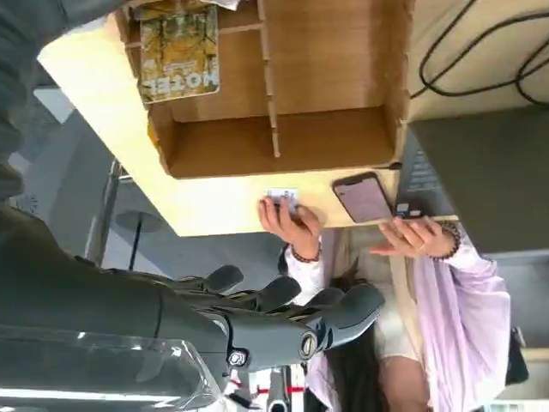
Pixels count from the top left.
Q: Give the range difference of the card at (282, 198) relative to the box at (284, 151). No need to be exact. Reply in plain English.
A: My estimate is 31 centimeters.
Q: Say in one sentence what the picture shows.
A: A dark robotic hand reaches in near a table where a seated person rests their hands beside a phone, a laptop and a divided cardboard box.
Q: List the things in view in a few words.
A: Robotic hand, cardboard box, yellow printed item, phone, laptop, black cable, small card, person.
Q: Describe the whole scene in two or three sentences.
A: A light wooden table holds an open cardboard box with dividers, a phone, a dark laptop and a black cable, and a yellow printed item marked "HOTEL" is in one part of the box. A person with long dark hair and a pale lilac top sits at the table, with the fingers of one hand on a small card and the other hand by the laptop. A dark robotic hand and arm extend across the lower left of the view, which appears upside down.
